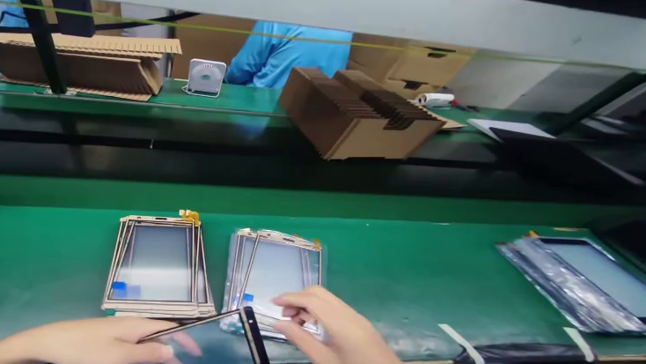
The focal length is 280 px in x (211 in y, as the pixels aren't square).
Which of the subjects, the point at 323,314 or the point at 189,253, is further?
the point at 189,253

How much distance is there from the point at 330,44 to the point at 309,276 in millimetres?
1339

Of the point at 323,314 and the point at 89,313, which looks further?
the point at 89,313

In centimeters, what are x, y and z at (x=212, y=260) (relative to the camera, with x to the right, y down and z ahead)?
(-17.3, 17.9, 44.3)

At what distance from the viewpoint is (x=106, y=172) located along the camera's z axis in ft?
3.225

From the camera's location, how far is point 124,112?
986mm

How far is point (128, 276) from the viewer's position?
321 mm

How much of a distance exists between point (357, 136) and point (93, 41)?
35.96 inches

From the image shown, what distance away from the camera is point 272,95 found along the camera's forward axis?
1470 mm

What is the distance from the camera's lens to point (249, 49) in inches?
52.47

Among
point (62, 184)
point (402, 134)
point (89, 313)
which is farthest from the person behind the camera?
point (402, 134)

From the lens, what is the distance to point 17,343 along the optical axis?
12.8 centimetres

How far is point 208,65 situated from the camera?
3.275 ft

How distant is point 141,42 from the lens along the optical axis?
857 millimetres

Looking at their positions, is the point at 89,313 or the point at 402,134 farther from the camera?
the point at 402,134

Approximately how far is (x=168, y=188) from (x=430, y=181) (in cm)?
122.8

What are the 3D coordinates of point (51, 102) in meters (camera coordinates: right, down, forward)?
(-0.938, -0.410, 0.771)

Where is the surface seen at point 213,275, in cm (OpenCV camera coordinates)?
(-16.4, 20.2, 42.1)

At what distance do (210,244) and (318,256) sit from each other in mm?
195

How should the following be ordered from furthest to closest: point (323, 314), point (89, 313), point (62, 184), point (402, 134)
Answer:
1. point (402, 134)
2. point (62, 184)
3. point (89, 313)
4. point (323, 314)

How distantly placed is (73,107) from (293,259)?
108.1cm

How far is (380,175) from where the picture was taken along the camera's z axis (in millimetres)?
1434

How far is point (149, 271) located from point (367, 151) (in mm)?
769
